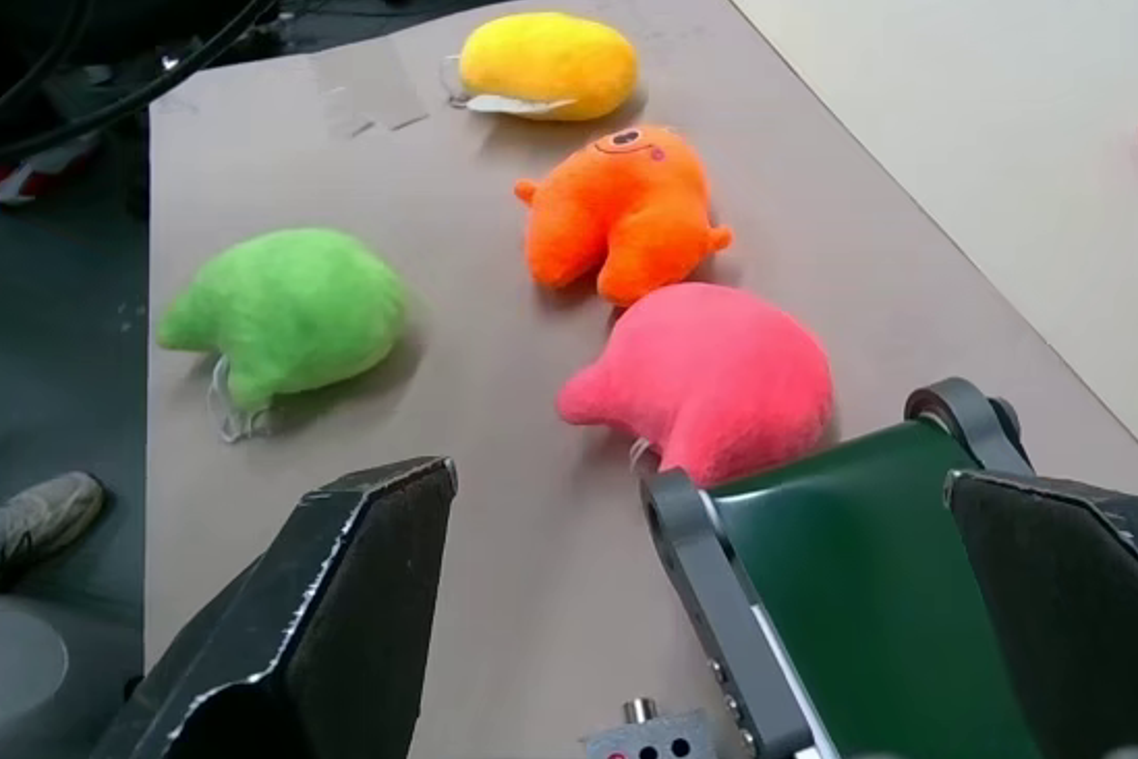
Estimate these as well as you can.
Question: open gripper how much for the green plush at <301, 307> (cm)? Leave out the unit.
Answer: 9.4

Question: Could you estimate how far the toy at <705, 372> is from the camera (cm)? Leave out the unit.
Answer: 30.5

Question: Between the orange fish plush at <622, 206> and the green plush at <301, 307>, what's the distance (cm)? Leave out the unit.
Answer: 14.9

